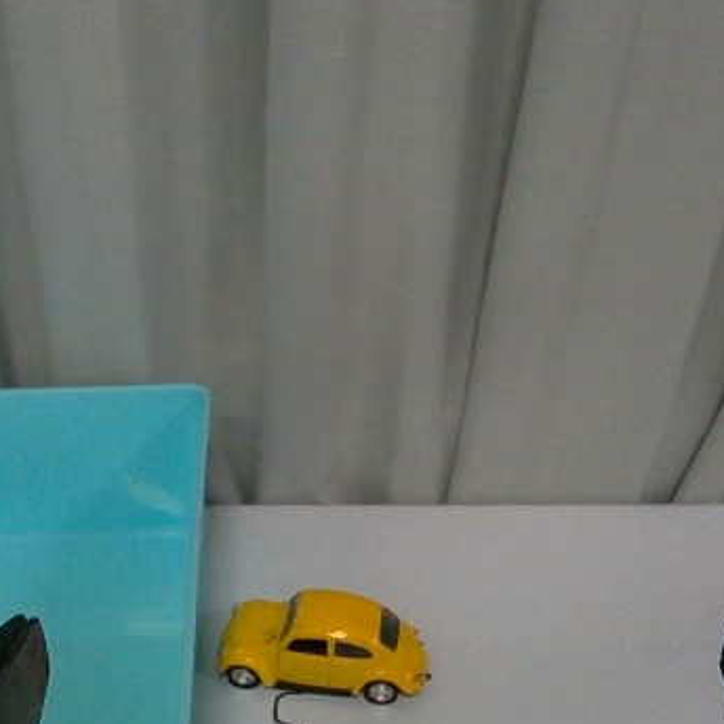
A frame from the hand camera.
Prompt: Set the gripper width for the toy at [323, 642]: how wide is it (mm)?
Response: About 49 millimeters, judging by the image.

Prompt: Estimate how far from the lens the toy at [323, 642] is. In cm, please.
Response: About 40.7 centimeters.

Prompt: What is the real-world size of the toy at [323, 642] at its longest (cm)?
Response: I'd say 10.2 centimeters.

